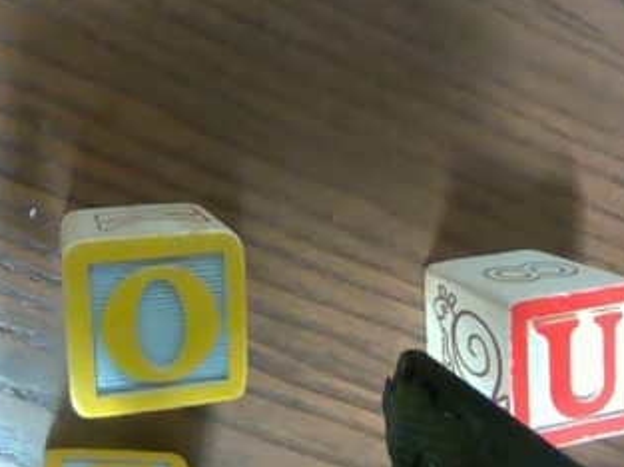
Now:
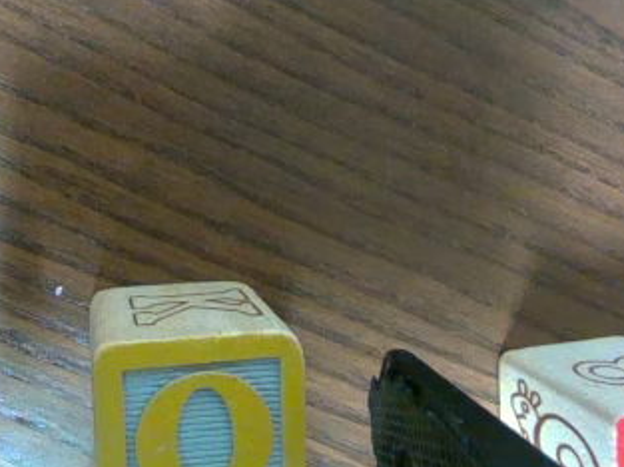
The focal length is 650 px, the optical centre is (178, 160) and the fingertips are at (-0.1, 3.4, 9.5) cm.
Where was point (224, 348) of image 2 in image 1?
[175, 244]
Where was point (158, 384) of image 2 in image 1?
[119, 276]
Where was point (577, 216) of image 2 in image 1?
[492, 145]
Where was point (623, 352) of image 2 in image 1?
[528, 260]
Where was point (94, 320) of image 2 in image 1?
[64, 235]
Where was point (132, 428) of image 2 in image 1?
[97, 315]
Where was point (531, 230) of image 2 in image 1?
[451, 158]
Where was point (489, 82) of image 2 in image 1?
[413, 26]
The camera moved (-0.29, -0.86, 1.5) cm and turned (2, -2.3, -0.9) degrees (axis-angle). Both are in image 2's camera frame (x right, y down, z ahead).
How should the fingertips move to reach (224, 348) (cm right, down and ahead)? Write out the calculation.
Match in image 1: (175, 244)
Lens distortion: small
Corrected for the turn = (175, 244) rotated by (-2, 2.3, 0.9) degrees = (200, 267)
Shift in y = 267 − 348 = -81 px
Pixels from centre = 267 − 160 = 107 px
Depth = (focal length × move down − pixels from centre × move ahead) ÷ shift = (650 × (-0.86) − 107 × 1.5) ÷ (-81) = (-559 − 160.5) ÷ (-81) = -719.5 ÷ (-81) = 8.9 cm
Right of the camera = (x − centre x) × depth ÷ focal length = (224 − 178) × 8.9 ÷ 650 = 0.6 cm
Down from the camera = (y − centre y) × depth ÷ focal length = (348 − 160) × 8.9 ÷ 650 = 2.6 cm
From the fingertips = (right, down, depth) − fingertips = (0.6, 2.6, 8.9) − (-0.1, 3.4, 9.5) = (0.7, -0.8, -0.6) cm
Between the fingers? maybe
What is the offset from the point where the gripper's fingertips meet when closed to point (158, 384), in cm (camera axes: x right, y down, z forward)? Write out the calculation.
Match in image 1: (119, 276)
Lens distortion: small
Corrected for the turn = (119, 276) rotated by (-2, 2.3, 0.9) degrees = (143, 298)
Shift in y = 298 − 384 = -86 px
Pixels from centre = 298 − 160 = 138 px
Depth = (focal length × move down − pixels from centre × move ahead) ÷ shift = (650 × (-0.86) − 138 × 1.5) ÷ (-86) = (-559 − 207) ÷ (-86) = -766 ÷ (-86) = 8.9 cm
Right of the camera = (x − centre x) × depth ÷ focal length = (158 − 178) × 8.9 ÷ 650 = -0.3 cm
Down from the camera = (y − centre y) × depth ÷ focal length = (384 − 160) × 8.9 ÷ 650 = 3.1 cm
From the fingertips = (right, down, depth) − fingertips = (-0.3, 3.1, 8.9) − (-0.1, 3.4, 9.5) = (-0.2, -0.3, -0.6) cm
Between the fingers? yes
